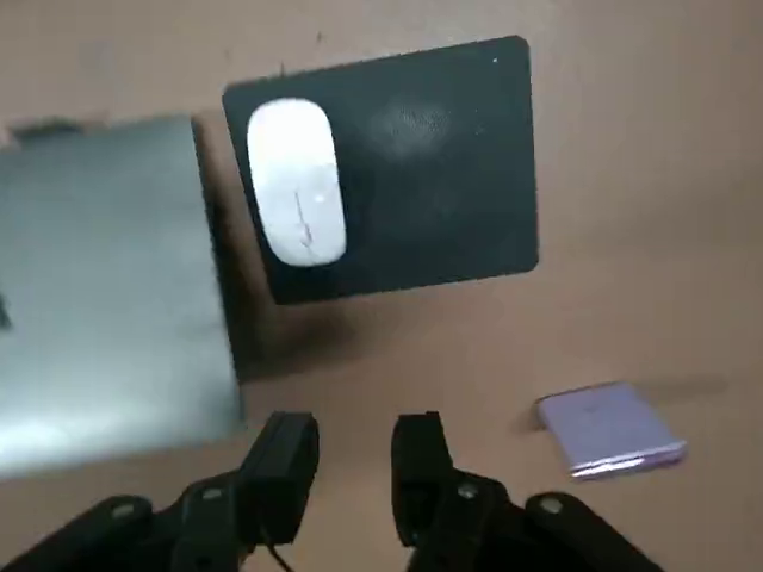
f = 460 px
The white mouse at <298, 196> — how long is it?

11.2 centimeters

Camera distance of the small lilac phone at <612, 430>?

32.5 centimeters

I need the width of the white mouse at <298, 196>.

5.6 centimeters

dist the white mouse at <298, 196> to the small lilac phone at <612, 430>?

27.4 centimeters

